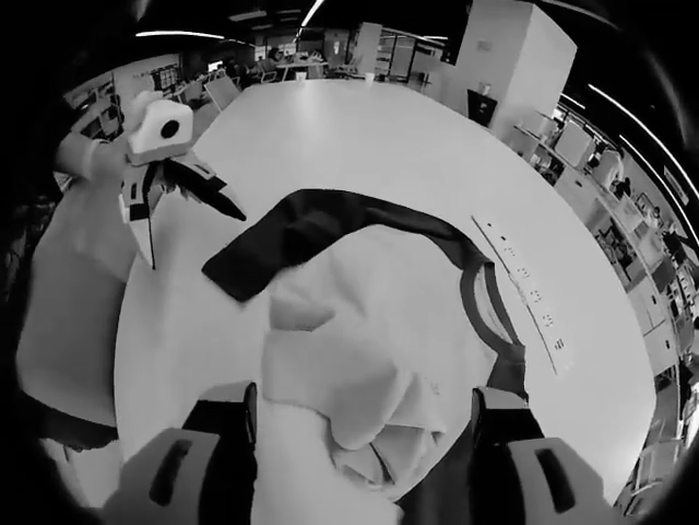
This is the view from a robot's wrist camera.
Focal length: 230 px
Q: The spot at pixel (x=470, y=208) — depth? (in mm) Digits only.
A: 378
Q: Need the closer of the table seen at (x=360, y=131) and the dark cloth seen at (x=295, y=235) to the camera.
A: dark cloth
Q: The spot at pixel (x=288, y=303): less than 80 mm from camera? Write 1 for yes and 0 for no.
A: 0
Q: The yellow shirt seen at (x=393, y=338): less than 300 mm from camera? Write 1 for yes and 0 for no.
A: 1
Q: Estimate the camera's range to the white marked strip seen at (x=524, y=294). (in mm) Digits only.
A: 282
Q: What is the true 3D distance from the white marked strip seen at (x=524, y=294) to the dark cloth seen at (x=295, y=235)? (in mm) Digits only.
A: 326
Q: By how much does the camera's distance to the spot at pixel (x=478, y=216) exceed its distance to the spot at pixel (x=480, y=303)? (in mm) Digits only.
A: 109
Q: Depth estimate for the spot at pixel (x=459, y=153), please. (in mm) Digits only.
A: 532
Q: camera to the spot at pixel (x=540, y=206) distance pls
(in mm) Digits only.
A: 466
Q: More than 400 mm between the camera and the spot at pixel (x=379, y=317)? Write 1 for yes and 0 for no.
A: 0
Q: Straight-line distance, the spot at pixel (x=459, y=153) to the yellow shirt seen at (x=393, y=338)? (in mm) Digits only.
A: 568
